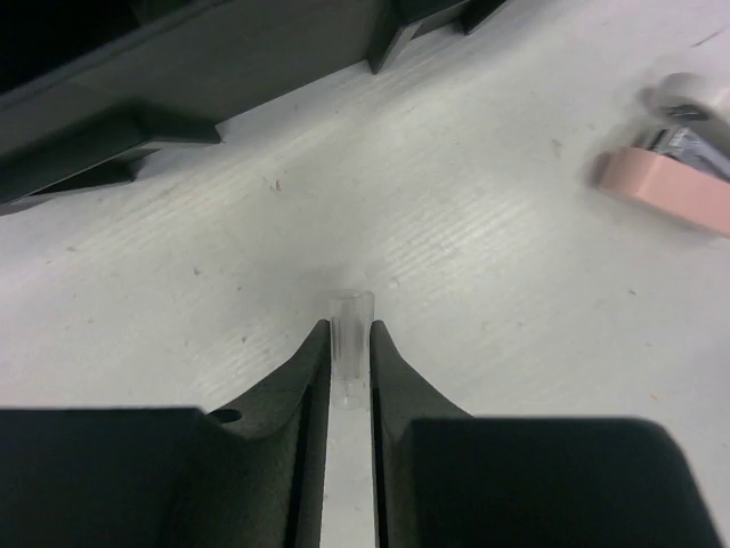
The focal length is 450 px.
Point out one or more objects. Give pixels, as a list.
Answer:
- clear pen [350, 309]

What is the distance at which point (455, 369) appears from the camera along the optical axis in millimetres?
181

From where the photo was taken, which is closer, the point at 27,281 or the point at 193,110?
the point at 193,110

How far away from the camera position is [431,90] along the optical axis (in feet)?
0.497

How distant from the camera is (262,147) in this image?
5.99 inches

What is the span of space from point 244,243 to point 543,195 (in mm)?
111

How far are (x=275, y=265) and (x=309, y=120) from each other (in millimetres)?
53

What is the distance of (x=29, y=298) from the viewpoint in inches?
6.29

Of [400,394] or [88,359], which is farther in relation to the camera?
[88,359]

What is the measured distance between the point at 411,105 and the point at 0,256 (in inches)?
6.04

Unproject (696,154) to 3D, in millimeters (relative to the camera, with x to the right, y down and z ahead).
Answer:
(106, -40, 143)

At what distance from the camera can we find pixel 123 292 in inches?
6.37

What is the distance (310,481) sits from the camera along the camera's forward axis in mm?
87

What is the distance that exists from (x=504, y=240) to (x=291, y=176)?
82 mm

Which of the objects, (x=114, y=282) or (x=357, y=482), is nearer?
(x=114, y=282)

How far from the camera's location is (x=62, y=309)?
0.531ft

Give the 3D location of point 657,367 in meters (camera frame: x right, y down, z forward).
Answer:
(0.122, 0.038, 0.188)

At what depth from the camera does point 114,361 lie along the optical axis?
0.169m
